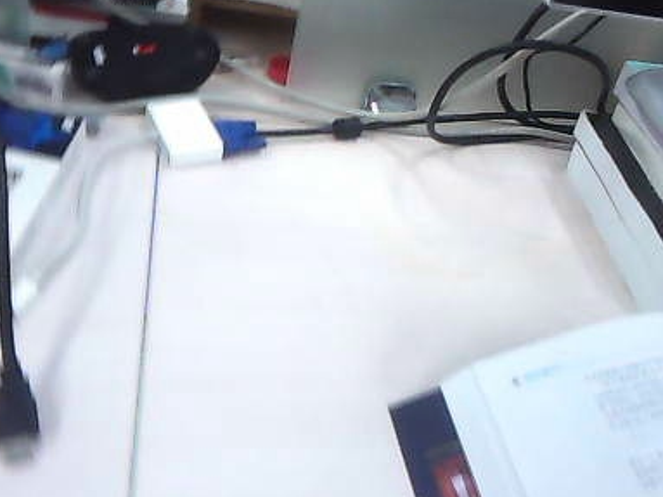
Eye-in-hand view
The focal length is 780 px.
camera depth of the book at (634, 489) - 36 cm
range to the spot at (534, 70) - 65 cm
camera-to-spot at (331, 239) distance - 53 cm
